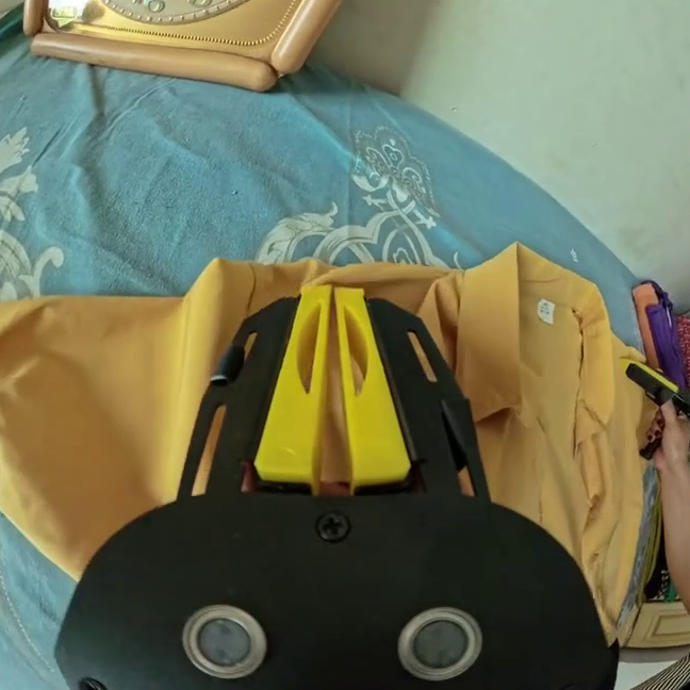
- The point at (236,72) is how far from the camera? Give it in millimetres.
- 203 mm
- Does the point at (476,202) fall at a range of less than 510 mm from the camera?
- yep
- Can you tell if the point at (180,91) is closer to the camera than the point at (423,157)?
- yep
